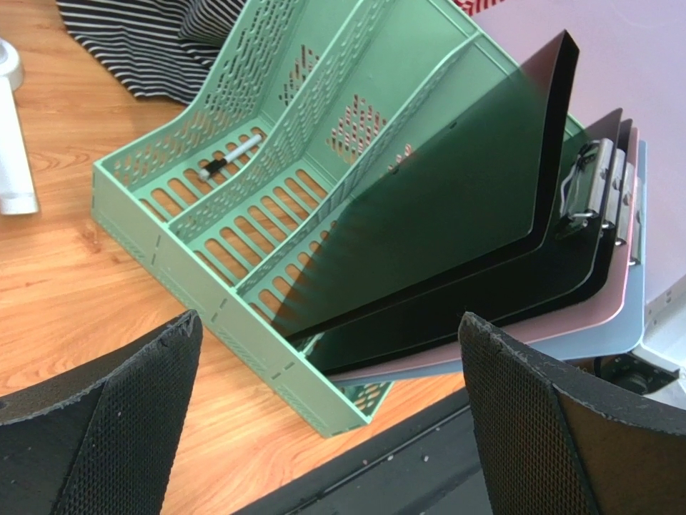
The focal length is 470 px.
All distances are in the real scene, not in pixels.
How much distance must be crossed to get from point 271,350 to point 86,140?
1.023 ft

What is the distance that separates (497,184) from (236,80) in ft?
1.04

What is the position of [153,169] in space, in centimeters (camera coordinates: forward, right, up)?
(48.7, -20.1, 9.3)

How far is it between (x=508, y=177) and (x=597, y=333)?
0.10m

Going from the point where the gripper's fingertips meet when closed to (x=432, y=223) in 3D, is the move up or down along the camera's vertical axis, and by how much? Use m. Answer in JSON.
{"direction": "up", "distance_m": 0.045}

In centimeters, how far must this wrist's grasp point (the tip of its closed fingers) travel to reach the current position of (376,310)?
17.9

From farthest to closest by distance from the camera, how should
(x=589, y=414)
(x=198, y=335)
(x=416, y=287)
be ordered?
(x=416, y=287) > (x=198, y=335) > (x=589, y=414)

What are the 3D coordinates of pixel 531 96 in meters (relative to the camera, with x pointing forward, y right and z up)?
(0.333, 0.134, 0.115)

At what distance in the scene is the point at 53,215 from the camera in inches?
17.41

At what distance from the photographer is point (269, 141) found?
0.45 metres

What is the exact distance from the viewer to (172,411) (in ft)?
0.39

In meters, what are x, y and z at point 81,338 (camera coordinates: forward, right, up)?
(0.405, -0.234, -0.072)

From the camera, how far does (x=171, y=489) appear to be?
385mm

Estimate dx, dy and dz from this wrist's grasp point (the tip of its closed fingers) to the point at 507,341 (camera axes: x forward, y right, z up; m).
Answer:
(-0.034, 0.045, 0.000)

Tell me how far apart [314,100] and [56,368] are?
343 millimetres

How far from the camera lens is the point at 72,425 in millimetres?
73

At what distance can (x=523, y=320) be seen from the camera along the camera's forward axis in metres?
0.28

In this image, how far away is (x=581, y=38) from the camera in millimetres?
828

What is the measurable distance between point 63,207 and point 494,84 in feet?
1.41

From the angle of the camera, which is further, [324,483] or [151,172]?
[151,172]

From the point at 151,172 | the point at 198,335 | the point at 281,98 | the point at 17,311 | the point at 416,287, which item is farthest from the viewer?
the point at 281,98

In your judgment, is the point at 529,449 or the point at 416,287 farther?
the point at 416,287

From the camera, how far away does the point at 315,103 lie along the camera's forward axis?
0.48m

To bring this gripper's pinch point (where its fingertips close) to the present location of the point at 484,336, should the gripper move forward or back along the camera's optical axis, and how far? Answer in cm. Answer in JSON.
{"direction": "back", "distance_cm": 2.4}

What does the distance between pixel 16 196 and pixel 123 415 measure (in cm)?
41.4

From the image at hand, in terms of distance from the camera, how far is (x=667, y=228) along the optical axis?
781mm

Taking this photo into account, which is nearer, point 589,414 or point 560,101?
point 589,414
